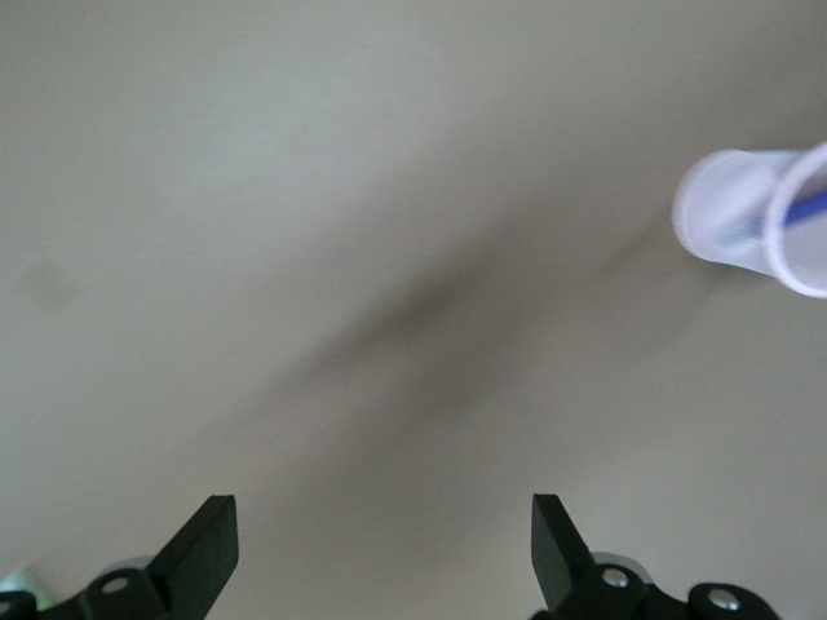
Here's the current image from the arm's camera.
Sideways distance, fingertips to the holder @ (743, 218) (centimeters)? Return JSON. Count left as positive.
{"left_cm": -21.9}
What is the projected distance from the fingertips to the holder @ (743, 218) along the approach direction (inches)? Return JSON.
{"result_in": 6.4}
